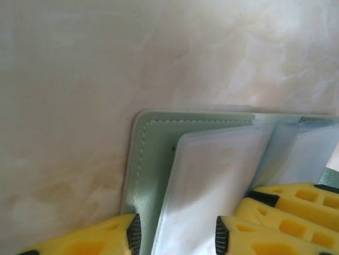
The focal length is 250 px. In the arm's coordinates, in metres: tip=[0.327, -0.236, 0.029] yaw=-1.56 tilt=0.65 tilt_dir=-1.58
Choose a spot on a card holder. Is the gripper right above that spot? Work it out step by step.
Card holder: at (146, 165)
Where the gripper would land: (171, 219)
Error right in the image ≈ -0.007 m
Error up in the image ≈ 0.025 m
Image right, in the arm's axes = (cos(yaw), sin(yaw)) = (cos(-1.56), sin(-1.56)) = (0.011, -1.000)
Image up, in the arm's axes = (-sin(yaw), cos(yaw)) = (1.000, 0.011)
Move = error right * image right + error up * image up = -0.007 * (0.011, -1.000) + 0.025 * (1.000, 0.011) = (0.025, 0.007) m
Goal = tip + move = (0.327, -0.236) + (0.025, 0.007) = (0.352, -0.229) m
Distance to move = sqrt(0.025^2 + 0.007^2) = 0.026 m
Lined up (within 0.02 m)? 0.026 >= 0.02, so no
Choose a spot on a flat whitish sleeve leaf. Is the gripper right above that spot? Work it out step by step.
Flat whitish sleeve leaf: at (205, 172)
Where the gripper would land: (171, 219)
Error right in the image ≈ 0.017 m
Error up in the image ≈ 0.015 m
Image right, in the arm's axes = (cos(yaw), sin(yaw)) = (cos(-1.56), sin(-1.56)) = (0.011, -1.000)
Image up, in the arm's axes = (-sin(yaw), cos(yaw)) = (1.000, 0.011)
Move = error right * image right + error up * image up = 0.017 * (0.011, -1.000) + 0.015 * (1.000, 0.011) = (0.015, -0.017) m
Goal = tip + move = (0.327, -0.236) + (0.015, -0.017) = (0.342, -0.253) m
Distance to move = sqrt(0.015^2 + (-0.017)^2) = 0.023 m
Lined up (within 0.02 m)? 0.023 >= 0.02, so no
